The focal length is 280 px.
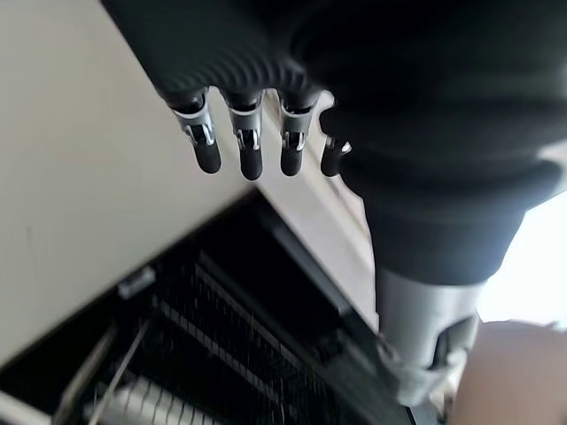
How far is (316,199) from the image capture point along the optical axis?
0.270 m

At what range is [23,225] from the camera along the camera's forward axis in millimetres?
344

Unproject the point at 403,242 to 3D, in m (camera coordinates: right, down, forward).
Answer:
(0.037, 0.004, 0.087)

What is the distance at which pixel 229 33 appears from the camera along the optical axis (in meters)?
0.068

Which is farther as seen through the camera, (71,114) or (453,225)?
(71,114)

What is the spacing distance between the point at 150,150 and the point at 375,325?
1.090 feet

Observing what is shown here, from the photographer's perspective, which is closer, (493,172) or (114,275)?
(493,172)

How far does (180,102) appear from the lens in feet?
0.317

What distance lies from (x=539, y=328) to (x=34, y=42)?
1.557 feet

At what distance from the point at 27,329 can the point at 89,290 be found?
15.7 cm

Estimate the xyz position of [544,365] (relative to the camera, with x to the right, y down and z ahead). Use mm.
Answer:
(179, 94, 189)

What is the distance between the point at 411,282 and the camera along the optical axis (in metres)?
0.095

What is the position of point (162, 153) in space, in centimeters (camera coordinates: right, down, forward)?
(-13.0, -8.0, 29.4)

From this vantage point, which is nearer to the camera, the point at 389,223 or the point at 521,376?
the point at 389,223

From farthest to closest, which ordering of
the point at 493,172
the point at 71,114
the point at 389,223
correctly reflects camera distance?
the point at 71,114, the point at 389,223, the point at 493,172

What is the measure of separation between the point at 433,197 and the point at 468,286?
40mm

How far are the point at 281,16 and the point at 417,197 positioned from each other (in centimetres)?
5.3

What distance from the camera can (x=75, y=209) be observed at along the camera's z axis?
33.0 cm

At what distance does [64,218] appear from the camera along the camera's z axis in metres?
0.337

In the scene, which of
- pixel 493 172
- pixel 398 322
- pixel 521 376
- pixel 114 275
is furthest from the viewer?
pixel 114 275

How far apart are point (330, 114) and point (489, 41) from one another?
38mm

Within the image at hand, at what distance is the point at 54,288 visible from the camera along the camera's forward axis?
15.44 inches

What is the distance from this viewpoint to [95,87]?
26.4cm
